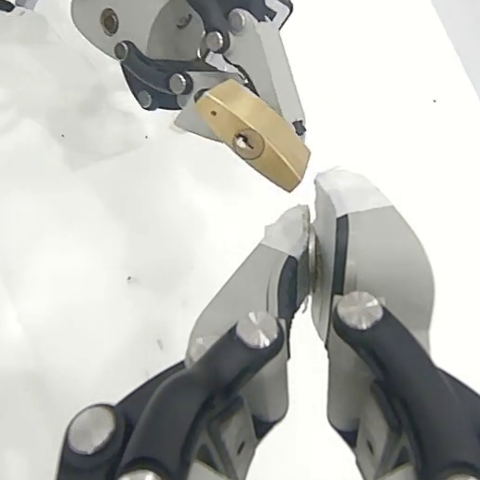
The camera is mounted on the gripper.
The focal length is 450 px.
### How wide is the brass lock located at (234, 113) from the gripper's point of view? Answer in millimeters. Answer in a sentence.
To grasp the brass lock located at (234, 113), the gripper must open about 22mm.

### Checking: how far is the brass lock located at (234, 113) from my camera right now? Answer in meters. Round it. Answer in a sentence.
Seen from the camera, the brass lock located at (234, 113) lies at a depth of 0.15m.

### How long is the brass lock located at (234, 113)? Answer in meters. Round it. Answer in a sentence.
The longest visible dimension of the brass lock located at (234, 113) is 0.05m.

